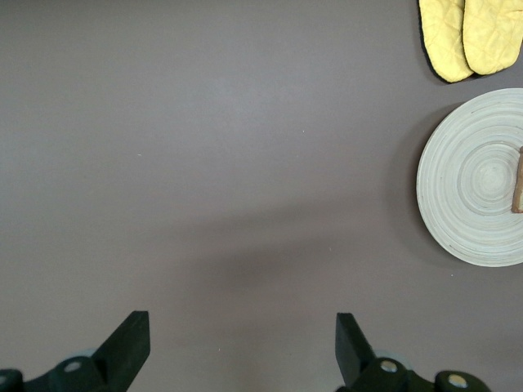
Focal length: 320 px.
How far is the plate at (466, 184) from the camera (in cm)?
54.5
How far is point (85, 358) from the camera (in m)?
0.109
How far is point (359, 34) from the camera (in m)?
0.509
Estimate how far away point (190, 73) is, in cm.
51.3
